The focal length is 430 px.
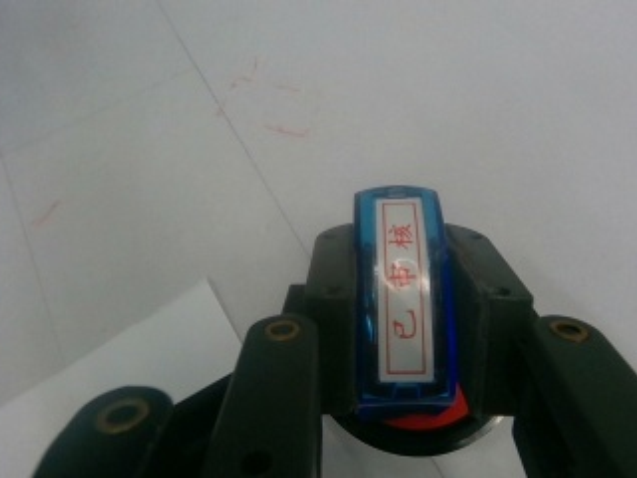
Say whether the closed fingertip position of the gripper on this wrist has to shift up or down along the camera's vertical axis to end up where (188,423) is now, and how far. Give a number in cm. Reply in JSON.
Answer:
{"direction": "down", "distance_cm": 2.1}

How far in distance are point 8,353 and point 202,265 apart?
72mm

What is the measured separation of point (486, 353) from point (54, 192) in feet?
0.606

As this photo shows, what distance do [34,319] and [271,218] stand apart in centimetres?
9.3

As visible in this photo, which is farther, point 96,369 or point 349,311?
point 96,369

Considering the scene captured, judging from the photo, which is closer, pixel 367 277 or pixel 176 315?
pixel 367 277

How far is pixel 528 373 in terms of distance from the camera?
0.069m

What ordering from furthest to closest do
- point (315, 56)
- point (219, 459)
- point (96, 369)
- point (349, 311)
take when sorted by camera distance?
point (315, 56) → point (96, 369) → point (349, 311) → point (219, 459)

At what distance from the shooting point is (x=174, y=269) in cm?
16.7

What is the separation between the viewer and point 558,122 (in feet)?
0.561

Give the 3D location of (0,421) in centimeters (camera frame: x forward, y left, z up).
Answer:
(15.3, 10.4, -6.0)

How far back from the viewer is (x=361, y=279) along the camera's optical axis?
87 mm

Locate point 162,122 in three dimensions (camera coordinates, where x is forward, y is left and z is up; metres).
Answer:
(0.197, 0.068, 0.051)

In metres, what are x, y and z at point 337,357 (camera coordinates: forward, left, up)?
(0.076, -0.004, -0.021)

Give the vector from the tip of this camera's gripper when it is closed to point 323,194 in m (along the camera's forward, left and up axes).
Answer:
(0.061, 0.017, 0.024)

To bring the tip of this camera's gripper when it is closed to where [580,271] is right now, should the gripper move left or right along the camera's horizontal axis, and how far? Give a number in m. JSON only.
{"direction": "right", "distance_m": 0.073}

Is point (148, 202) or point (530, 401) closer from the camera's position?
point (530, 401)

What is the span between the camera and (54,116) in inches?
8.14

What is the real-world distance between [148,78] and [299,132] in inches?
3.17

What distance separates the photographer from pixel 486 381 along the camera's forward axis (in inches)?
2.91

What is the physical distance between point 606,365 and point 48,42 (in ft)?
0.883

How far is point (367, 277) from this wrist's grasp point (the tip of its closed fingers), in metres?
0.027

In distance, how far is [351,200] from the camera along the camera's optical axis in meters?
0.169

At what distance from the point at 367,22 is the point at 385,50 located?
20 millimetres

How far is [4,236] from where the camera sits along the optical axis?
184 millimetres

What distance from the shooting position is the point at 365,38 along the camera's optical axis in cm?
20.3

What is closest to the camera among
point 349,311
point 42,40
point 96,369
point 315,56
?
point 349,311
